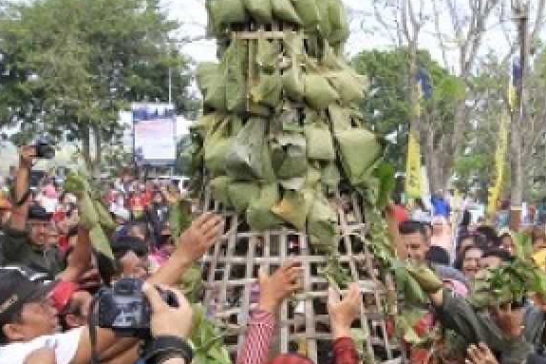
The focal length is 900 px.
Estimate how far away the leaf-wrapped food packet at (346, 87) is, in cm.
315.0
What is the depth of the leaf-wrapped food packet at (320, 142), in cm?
304.3
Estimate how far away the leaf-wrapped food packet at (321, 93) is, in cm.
302.1
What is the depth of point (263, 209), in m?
3.023
